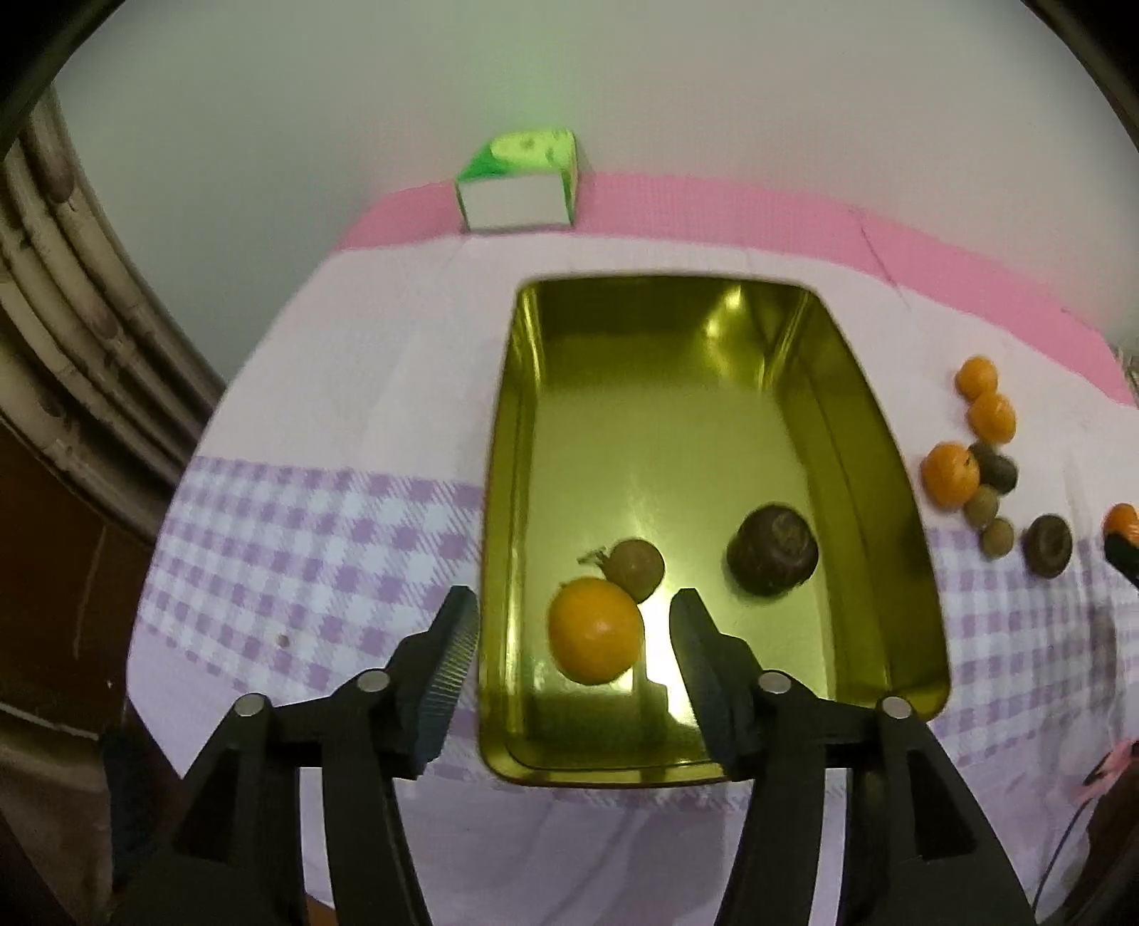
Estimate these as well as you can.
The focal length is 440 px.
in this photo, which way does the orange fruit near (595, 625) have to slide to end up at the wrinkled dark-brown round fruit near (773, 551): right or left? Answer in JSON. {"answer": "right"}
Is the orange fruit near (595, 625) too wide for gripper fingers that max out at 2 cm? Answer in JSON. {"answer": true}
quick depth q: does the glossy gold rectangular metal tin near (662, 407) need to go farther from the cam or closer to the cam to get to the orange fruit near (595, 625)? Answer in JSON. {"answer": "closer"}
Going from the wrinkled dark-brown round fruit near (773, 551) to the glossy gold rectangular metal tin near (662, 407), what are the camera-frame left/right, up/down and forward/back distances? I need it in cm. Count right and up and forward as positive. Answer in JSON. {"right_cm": -3.4, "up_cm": 6.8, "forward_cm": 6.5}
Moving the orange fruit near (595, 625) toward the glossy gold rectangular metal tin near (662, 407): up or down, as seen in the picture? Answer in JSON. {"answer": "up"}
